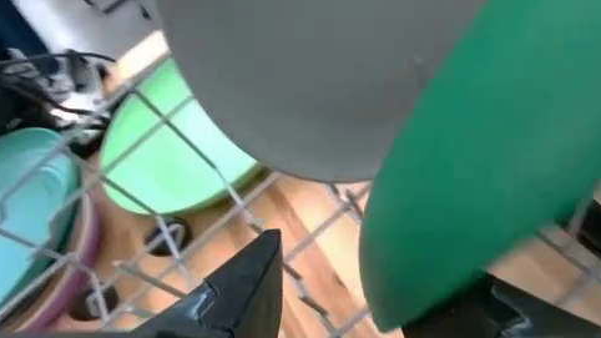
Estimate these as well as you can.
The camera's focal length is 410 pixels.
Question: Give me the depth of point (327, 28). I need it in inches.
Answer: 7.1 in

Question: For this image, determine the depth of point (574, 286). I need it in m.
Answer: 0.243 m

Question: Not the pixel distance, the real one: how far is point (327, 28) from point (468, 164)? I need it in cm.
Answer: 13.1 cm

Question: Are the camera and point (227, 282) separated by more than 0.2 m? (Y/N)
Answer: N

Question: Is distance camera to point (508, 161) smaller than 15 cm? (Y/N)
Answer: Y

